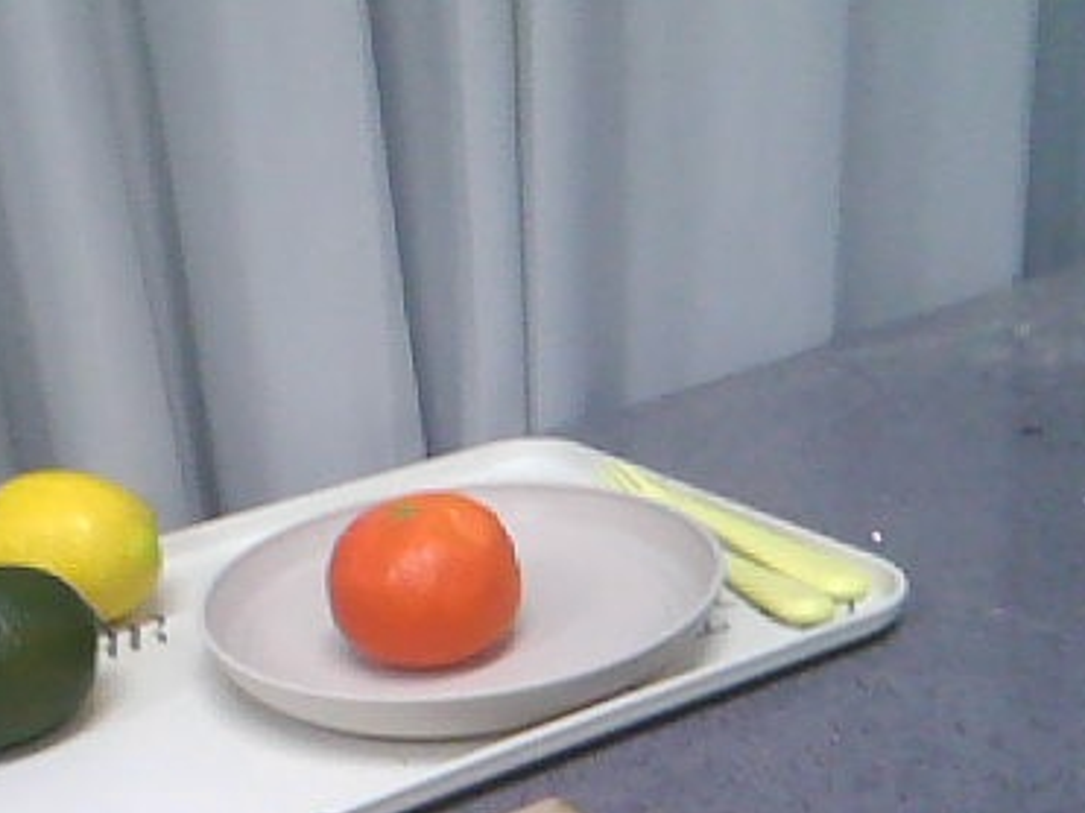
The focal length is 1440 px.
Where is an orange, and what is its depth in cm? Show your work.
Location: (425, 565)
Endpoints: (332, 599), (516, 562)
Apparent size = √((516 - 332)² + (599 - 562)²) = 188 px
True size ≈ 6.6 cm
Distance from the camera = focal length × true size / apparent size = 1440 × 6.6 / 188 = 50.6 cm
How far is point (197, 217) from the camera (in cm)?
65.3
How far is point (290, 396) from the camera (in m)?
0.684
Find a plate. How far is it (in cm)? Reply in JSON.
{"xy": [621, 571], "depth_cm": 58.3}
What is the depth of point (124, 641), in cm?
57.1
